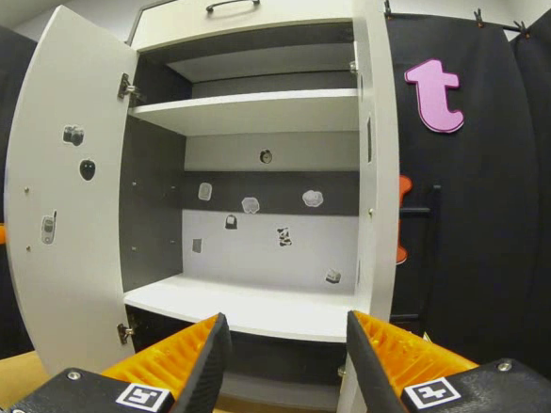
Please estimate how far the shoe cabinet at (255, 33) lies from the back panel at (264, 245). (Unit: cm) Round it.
About 57 centimetres
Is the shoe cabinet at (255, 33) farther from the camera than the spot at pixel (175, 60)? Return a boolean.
False
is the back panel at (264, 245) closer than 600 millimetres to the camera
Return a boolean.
False
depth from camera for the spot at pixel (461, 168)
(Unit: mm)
About 807 millimetres
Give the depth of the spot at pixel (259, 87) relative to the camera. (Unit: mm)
About 734 millimetres
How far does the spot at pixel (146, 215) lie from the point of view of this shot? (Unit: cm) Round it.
About 67 centimetres
